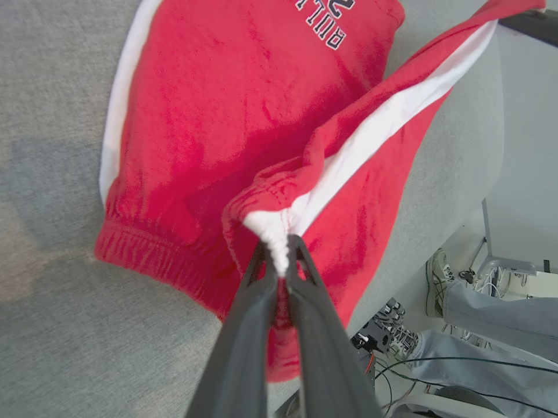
camera-to-spot at (208,243) distance - 15.5cm
camera-to-spot at (113,96) distance - 14.7cm
camera-to-spot at (181,82) distance - 15.1cm
camera-to-spot at (160,70) distance - 14.6cm
camera-to-spot at (32,382) distance - 13.4cm
camera-to-spot at (39,233) distance - 13.6cm
camera range to the spot at (13,122) - 13.0cm
